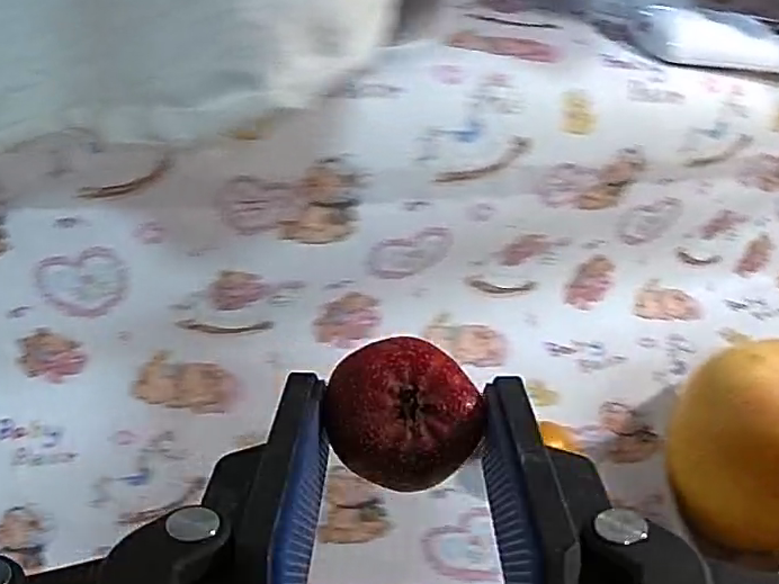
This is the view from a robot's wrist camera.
Were the two exactly the same model, which would appear tinier in this gripper's view, the small dark red fruit at (406,413) or the apple? Answer: The apple.
Scanning the photo from left to right, which object comes up first: the small dark red fruit at (406,413) or the apple? Answer: The small dark red fruit.
Moving the apple and the small dark red fruit at (406,413) only sideways so that one eclipses the other as seen from the camera, which gets eclipsed, the apple or the small dark red fruit at (406,413)? Answer: The apple.
Which side of the small dark red fruit at (406,413), left or right as the camera sees it, would you poke so that it slides farther from the apple? Answer: Right.
